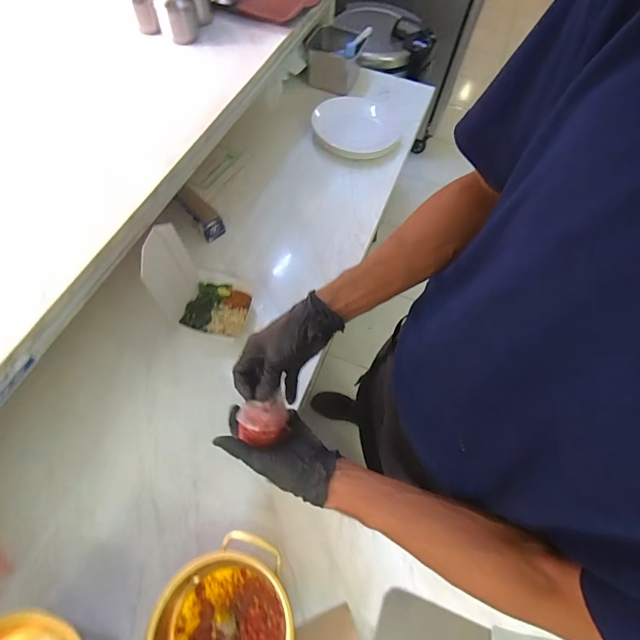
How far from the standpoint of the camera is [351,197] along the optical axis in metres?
1.038

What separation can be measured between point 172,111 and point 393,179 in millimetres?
640

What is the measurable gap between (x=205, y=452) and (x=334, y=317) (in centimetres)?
37.0

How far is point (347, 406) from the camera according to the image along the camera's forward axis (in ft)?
4.560

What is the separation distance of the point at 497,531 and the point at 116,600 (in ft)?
1.683

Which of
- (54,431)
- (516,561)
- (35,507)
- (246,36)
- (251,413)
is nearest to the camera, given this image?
(516,561)

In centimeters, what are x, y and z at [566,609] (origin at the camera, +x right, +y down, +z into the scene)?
(18.6, 21.8, 28.0)

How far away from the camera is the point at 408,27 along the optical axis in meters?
1.285

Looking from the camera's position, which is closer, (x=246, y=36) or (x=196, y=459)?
(x=196, y=459)

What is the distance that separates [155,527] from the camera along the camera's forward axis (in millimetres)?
569

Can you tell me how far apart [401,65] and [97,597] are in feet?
5.127

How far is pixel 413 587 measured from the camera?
54.8 centimetres

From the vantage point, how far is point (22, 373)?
1.630 feet

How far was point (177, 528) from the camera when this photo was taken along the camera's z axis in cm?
56.9

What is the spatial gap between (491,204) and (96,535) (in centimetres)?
70.0

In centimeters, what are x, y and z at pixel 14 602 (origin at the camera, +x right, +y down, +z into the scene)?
(-40.9, 37.9, 49.8)

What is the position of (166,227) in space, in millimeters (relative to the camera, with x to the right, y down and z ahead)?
(-259, -157, 628)

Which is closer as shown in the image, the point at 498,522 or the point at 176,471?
the point at 498,522

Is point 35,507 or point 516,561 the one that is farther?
point 35,507

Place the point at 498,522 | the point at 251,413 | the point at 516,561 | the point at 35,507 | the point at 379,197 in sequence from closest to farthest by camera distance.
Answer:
the point at 516,561 → the point at 498,522 → the point at 251,413 → the point at 35,507 → the point at 379,197

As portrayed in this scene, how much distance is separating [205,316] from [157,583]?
1.383ft

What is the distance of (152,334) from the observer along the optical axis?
738 mm

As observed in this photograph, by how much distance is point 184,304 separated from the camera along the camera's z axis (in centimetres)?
73.4
